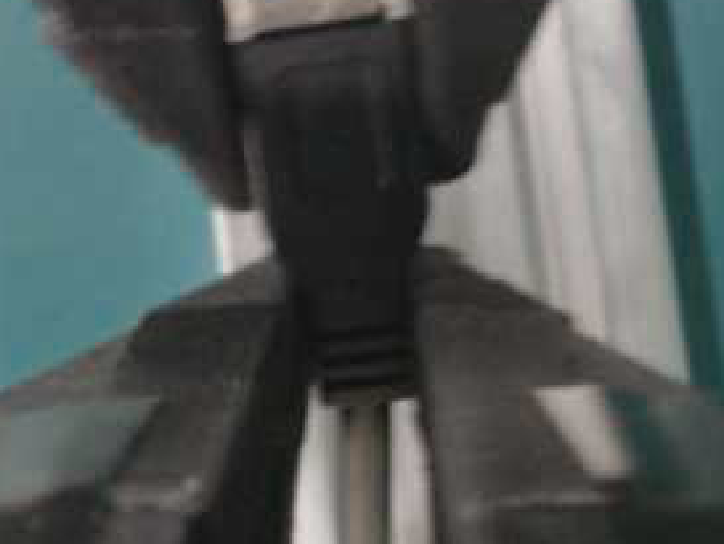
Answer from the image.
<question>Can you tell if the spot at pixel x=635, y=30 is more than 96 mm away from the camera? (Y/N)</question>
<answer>Y</answer>
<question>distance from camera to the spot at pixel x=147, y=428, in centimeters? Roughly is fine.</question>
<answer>9 cm</answer>
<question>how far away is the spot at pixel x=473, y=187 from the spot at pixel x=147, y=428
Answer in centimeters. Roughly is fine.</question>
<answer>14 cm</answer>
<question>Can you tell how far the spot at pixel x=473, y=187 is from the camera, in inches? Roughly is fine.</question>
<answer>9 in</answer>
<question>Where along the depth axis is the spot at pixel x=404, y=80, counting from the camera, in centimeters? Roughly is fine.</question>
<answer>15 cm</answer>
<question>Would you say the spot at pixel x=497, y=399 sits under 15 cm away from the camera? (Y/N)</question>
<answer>Y</answer>
